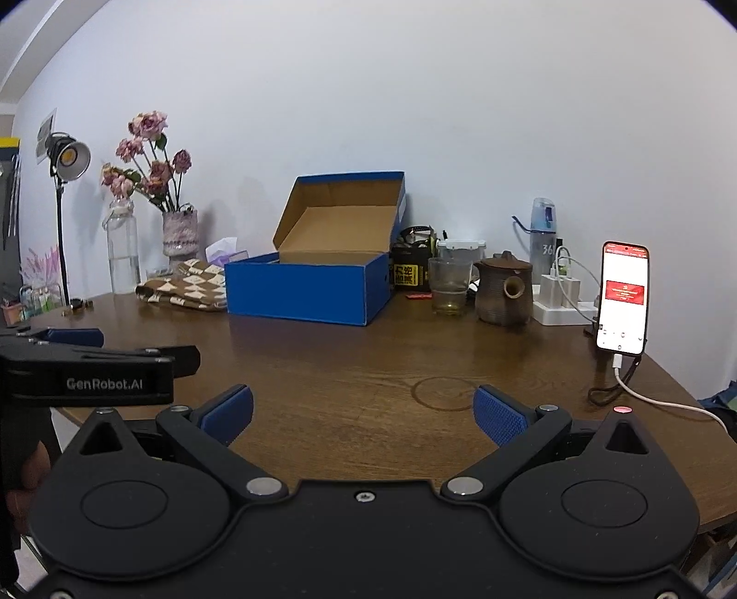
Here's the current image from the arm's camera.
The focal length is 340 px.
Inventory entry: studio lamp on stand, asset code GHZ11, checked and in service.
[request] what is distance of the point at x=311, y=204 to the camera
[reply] 37.5 inches
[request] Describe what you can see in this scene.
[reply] A black gripper with blue pads faces a table holding an open box, a glass, a brown jug and a phone on a charging cable. Dried-looking pink flowers, a clear bottle and a checkered cloth are on the left, with a lamp on a stand nearby. A plain pale wall is behind everything.
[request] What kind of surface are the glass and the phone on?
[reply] A brown wooden tabletop
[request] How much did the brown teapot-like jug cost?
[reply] The photo can't show what the jug cost.
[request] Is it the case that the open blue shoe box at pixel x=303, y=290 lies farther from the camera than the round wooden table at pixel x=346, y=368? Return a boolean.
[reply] true
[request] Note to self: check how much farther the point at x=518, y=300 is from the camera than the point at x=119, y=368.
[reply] 16.6 inches
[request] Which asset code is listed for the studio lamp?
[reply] GHZ11
